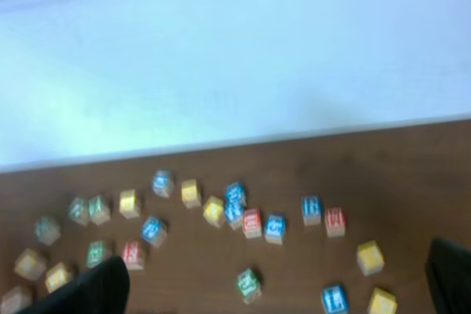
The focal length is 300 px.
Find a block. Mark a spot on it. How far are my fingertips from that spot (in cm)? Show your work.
Where the fingertips would meet: at (266, 271), depth ≈ 9.5 cm
Block: at (382, 306), depth ≈ 41.8 cm
Ahead = object depth - fingertip depth = 41.8 - 9.5 = 32.3 cm
Right of the fingertips ≈ 16.4 cm
Down from the fingertips ≈ 16.9 cm
Distance = sqrt(ahead^2 + right^2 + down^2) = sqrt(32.3^2 + 16.4^2 + 16.9^2) = 40.0 cm
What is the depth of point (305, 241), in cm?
52.4
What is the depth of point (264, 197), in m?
0.59
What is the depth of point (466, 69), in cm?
54.9
